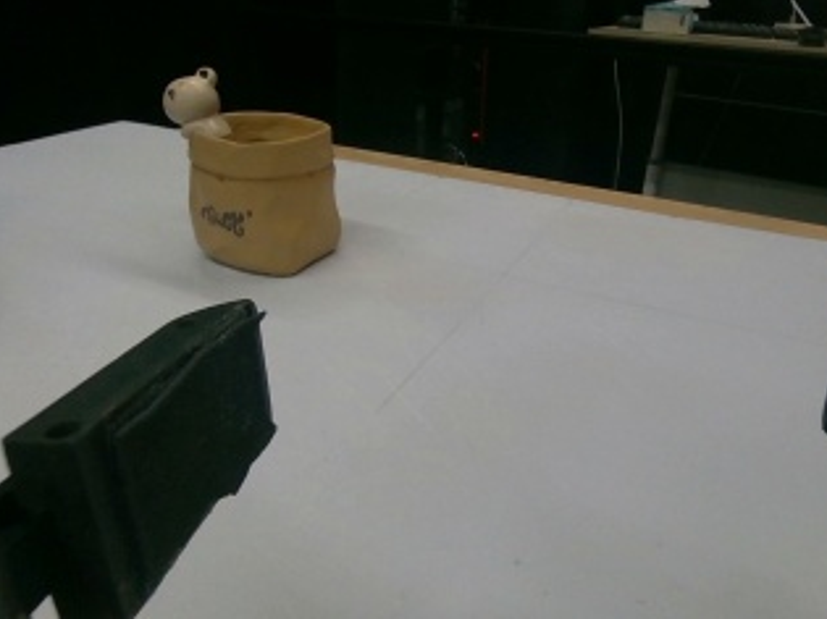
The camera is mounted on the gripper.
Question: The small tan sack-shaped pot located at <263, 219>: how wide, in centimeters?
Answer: 7.8

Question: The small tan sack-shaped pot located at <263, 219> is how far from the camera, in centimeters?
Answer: 30.6

